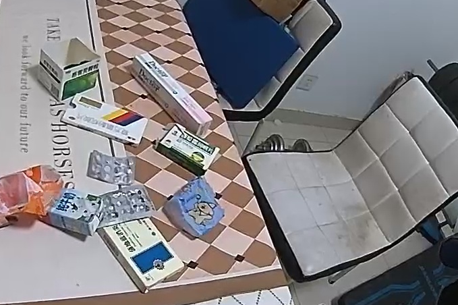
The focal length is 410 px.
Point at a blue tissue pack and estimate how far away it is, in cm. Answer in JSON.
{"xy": [196, 206], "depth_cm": 64.5}
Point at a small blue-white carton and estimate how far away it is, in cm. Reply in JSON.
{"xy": [71, 210], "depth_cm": 53.8}
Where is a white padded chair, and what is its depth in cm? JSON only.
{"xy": [368, 181], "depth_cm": 131.9}
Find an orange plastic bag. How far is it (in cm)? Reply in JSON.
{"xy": [7, 195], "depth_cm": 50.3}
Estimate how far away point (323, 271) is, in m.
1.10
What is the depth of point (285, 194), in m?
1.22
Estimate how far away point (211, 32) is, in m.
1.35
